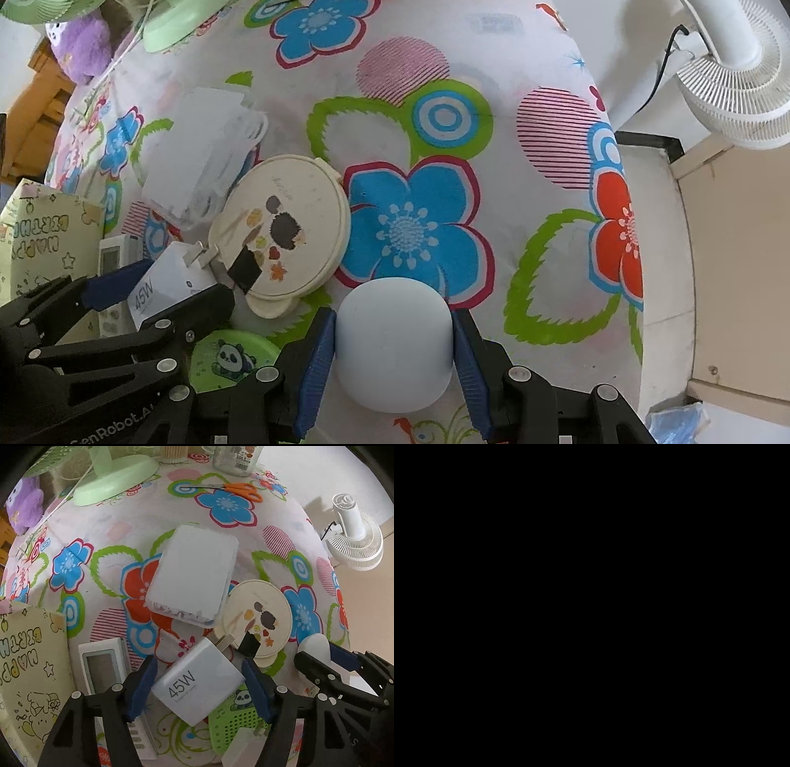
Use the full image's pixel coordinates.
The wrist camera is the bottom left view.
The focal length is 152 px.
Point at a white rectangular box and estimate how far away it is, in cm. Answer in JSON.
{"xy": [194, 574], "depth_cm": 10.9}
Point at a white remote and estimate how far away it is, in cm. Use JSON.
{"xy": [103, 668], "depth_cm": 10.1}
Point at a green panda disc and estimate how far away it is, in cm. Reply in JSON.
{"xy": [236, 720], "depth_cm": 11.6}
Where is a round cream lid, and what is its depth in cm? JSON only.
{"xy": [258, 619], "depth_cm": 13.0}
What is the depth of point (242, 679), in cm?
10.0
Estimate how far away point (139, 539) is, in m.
0.139
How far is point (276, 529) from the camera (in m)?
0.162
